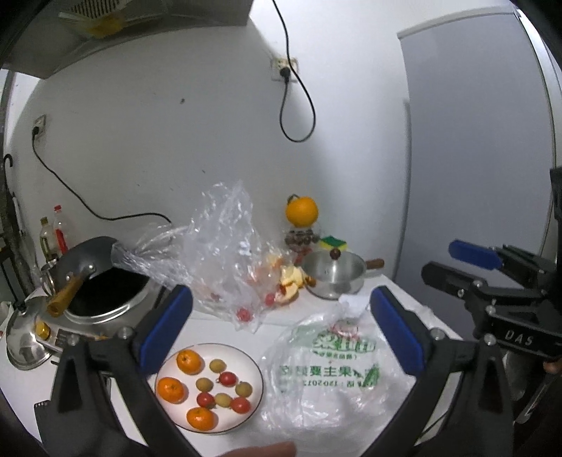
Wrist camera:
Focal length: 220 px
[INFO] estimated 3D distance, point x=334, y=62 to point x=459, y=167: 0.57 m
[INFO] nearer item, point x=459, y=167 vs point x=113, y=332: point x=113, y=332
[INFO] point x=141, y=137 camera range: 0.53 m
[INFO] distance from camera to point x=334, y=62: 0.61 m
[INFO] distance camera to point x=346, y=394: 0.25 m
